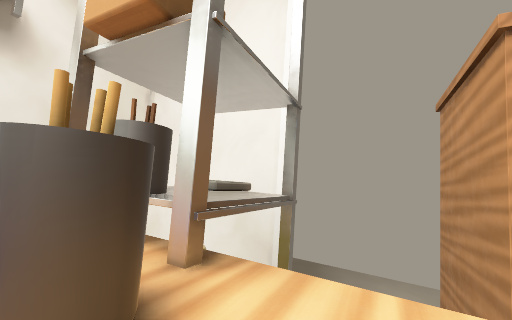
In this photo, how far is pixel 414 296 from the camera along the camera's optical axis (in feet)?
6.481

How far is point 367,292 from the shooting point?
0.284 meters

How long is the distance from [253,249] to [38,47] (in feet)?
5.779

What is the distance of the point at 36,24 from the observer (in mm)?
1380

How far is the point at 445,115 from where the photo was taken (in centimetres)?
99.6

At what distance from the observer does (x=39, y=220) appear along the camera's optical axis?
0.145 metres

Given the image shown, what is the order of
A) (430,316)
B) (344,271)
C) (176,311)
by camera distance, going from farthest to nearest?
(344,271)
(430,316)
(176,311)

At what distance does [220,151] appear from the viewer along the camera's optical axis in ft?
5.423

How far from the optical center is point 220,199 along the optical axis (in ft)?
1.380

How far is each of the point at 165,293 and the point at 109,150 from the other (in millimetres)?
168

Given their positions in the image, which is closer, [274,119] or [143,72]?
[143,72]

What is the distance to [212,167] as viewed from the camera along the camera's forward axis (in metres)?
1.669

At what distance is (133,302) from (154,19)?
1.381ft

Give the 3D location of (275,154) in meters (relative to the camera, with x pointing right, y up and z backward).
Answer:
(0.121, 0.034, -1.459)

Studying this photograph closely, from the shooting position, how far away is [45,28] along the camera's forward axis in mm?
1418

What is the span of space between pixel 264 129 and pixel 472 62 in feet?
3.331

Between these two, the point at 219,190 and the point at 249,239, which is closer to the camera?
the point at 219,190

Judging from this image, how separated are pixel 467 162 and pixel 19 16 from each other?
2088 mm

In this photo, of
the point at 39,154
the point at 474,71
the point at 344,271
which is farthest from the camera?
the point at 344,271

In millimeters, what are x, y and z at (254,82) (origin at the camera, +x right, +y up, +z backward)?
(-4, 199, -603)

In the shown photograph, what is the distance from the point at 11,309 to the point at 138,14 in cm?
42.1

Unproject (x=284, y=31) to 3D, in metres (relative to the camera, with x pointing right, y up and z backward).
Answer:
(0.185, 0.834, -1.527)

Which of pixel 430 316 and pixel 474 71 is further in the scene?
pixel 474 71
